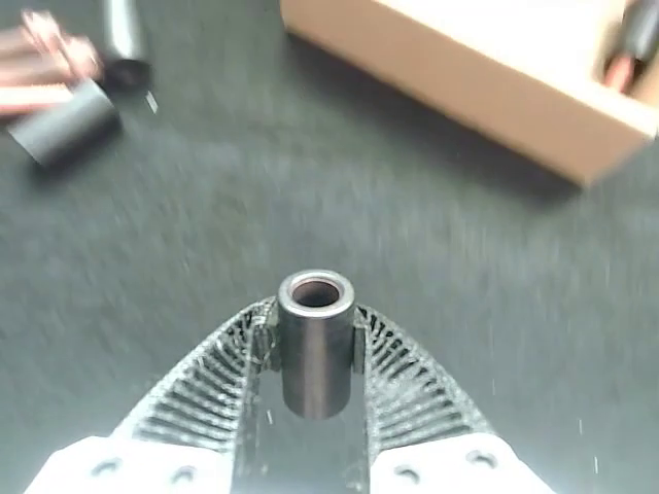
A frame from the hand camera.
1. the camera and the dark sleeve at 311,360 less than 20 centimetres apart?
Yes
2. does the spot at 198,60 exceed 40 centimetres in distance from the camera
No
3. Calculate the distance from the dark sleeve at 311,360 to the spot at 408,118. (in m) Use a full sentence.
Between the dark sleeve at 311,360 and the spot at 408,118, the distance is 0.129 metres.
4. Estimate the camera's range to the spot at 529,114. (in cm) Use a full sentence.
The estimated depth of the spot at 529,114 from the camera is 18.3 centimetres.
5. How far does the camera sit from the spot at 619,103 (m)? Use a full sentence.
In this image, the depth of the spot at 619,103 is roughly 0.163 metres.
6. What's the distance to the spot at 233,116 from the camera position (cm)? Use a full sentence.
The spot at 233,116 appears at a camera distance of 20.0 centimetres.
